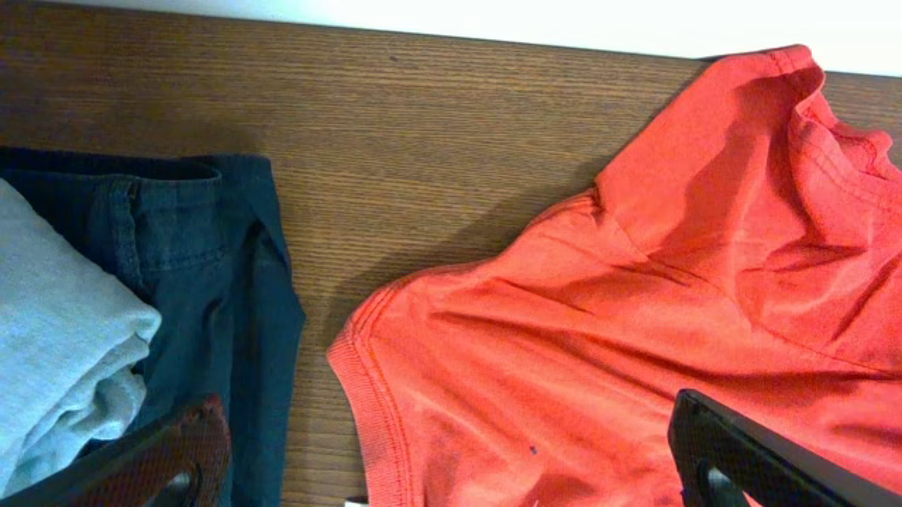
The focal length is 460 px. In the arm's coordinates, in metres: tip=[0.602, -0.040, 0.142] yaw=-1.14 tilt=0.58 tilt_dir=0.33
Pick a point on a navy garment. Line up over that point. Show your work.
Navy garment: at (174, 220)
Spot straight below the gripper: (430, 353)
Offset right in the image: about -0.108 m
Offset up in the image: about 0.056 m
Image right, in the arm's axes = (cos(yaw), sin(yaw)) = (cos(-1.14), sin(-1.14)) = (0.418, -0.909)
Image up, in the arm's axes = (-sin(yaw), cos(yaw)) = (0.909, 0.418)
Move = offset right * image right + offset up * image up = -0.108 * (0.418, -0.909) + 0.056 * (0.909, 0.418) = (0.006, 0.122) m
New position = tip + move = (0.602, -0.040) + (0.006, 0.122) = (0.608, 0.082) m
Length of the move = sqrt(0.006^2 + 0.122^2) = 0.122 m
Lined up already (within 0.02 m)? 0.122 >= 0.02, so no
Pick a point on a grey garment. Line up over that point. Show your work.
Grey garment: at (79, 326)
Spot straight below the gripper: (430, 353)
Offset right in the image: about -0.123 m
Offset up in the image: about 0.015 m
Image right, in the arm's axes = (cos(yaw), sin(yaw)) = (cos(-1.14), sin(-1.14)) = (0.418, -0.909)
Image up, in the arm's axes = (-sin(yaw), cos(yaw)) = (0.909, 0.418)
Move = offset right * image right + offset up * image up = -0.123 * (0.418, -0.909) + 0.015 * (0.909, 0.418) = (-0.038, 0.118) m
New position = tip + move = (0.602, -0.040) + (-0.038, 0.118) = (0.564, 0.078) m
Length of the move = sqrt((-0.038)^2 + 0.118^2) = 0.124 m
Lined up already (within 0.02 m)? 0.124 >= 0.02, so no
